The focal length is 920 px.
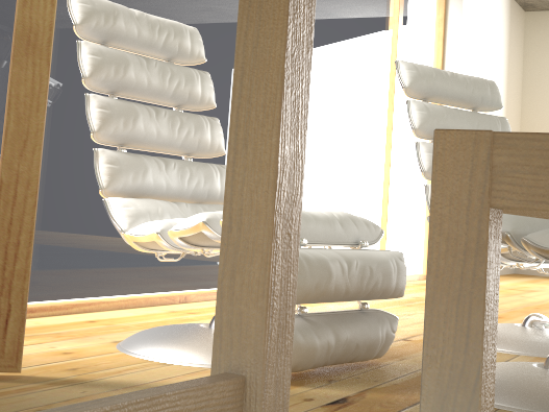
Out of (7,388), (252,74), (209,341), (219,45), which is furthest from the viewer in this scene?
(219,45)

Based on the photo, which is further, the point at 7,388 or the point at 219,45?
the point at 219,45

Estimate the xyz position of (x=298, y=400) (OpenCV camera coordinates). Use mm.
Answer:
(49, 396, 1950)

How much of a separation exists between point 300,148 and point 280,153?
4cm

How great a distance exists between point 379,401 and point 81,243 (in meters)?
1.50

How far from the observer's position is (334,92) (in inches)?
199

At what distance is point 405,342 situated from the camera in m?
3.01

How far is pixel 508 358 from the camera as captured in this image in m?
2.82

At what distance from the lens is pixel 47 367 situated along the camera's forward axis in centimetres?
211

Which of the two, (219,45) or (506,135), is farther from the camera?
(219,45)

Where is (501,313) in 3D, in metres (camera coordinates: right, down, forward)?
(1.05, 0.49, 4.32)

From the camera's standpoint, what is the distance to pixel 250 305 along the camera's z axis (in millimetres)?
823

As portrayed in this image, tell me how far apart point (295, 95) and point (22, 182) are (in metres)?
1.23

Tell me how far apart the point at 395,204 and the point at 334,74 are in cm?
130

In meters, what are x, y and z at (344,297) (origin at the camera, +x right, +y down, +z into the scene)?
(0.17, 0.22, 2.27)

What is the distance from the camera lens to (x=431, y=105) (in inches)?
130

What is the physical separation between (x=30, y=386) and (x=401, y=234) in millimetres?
4477

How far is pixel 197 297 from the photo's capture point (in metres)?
3.85

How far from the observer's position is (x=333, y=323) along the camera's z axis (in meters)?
2.28

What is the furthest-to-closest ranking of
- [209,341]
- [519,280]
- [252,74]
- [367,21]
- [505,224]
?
[519,280] → [367,21] → [209,341] → [505,224] → [252,74]

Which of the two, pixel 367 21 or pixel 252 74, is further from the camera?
pixel 367 21

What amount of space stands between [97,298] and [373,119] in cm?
275

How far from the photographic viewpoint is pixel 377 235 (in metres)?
2.54
